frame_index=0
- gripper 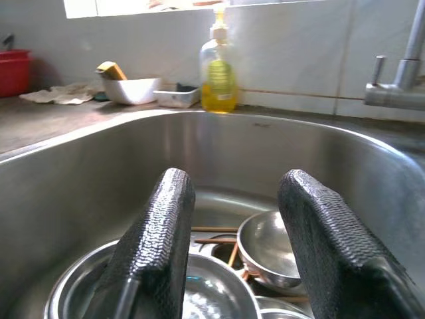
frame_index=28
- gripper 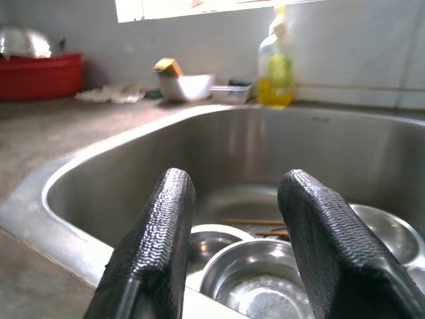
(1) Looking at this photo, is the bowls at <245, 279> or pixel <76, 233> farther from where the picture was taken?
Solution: The bowls at <245, 279>.
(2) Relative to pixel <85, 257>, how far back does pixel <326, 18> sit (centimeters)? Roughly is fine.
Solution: Approx. 34 cm.
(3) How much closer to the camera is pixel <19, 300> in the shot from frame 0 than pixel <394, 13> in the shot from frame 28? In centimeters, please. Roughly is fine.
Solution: 10 cm.
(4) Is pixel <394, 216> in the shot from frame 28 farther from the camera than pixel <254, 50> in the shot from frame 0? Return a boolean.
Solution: False
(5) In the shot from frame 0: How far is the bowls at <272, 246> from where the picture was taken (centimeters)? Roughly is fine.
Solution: Approx. 42 cm.
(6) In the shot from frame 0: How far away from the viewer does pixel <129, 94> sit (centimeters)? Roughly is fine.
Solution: Approx. 57 cm.
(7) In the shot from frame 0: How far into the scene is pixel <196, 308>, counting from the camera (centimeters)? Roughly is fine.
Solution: Approx. 30 cm.
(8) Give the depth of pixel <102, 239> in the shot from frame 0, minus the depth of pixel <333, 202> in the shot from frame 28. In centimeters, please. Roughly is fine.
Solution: 37 cm.
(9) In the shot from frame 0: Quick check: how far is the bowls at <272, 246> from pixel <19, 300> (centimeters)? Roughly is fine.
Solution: Approx. 35 cm.
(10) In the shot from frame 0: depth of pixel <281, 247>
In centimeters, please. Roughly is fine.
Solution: Approx. 42 cm.
